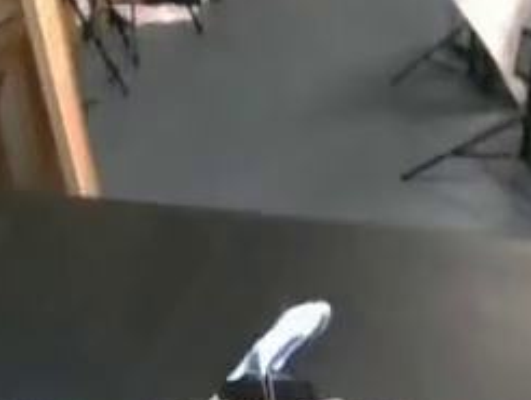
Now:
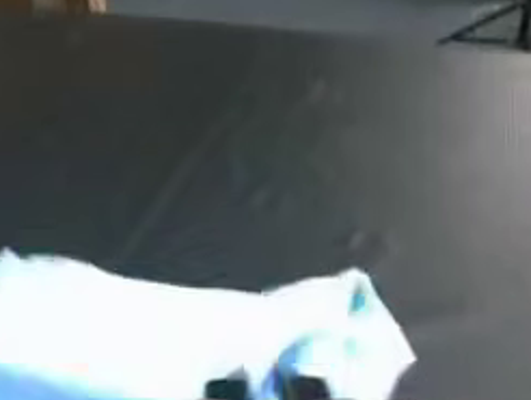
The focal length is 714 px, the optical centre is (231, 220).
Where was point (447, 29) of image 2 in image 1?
[446, 144]
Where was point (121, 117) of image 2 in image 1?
[29, 357]
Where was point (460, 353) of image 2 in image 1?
out of view
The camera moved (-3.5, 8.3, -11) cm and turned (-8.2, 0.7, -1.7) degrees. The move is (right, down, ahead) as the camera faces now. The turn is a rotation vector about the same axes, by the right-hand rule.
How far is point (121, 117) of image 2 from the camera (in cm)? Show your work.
Match in image 1: (29, 357)
Lens distortion: small
With the camera's turn undone = (29, 357) rotated by (8.2, -0.7, 1.7) degrees = (20, 247)
Disparity in y = 247 − 117 = 130 px
Pixels from centre = 247 − 220 = 27 px
Depth = (focal length × move down − pixels from centre × move ahead) ÷ disparity = (714 × 8.3 − 27 × (-11)) ÷ 130 = (5926.2 − (-297)) ÷ 130 = 6223.2 ÷ 130 = 47.9 cm
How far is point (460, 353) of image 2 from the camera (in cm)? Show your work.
Match in image 1: out of view, so can't triangulate
Depth ≈ 29.9 cm
